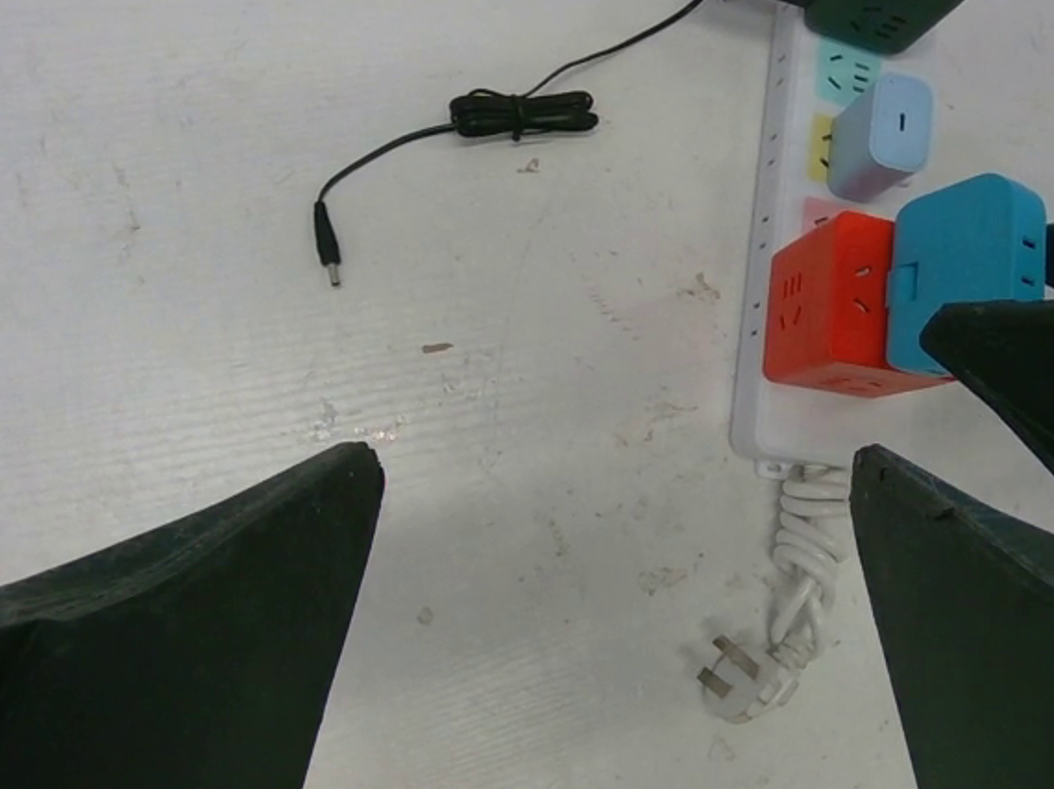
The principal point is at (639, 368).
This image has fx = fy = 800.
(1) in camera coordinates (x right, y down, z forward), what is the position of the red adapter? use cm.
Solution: (7.1, -0.9, 30.5)
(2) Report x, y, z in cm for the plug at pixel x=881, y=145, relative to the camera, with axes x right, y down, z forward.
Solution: (10.1, -9.4, 33.4)
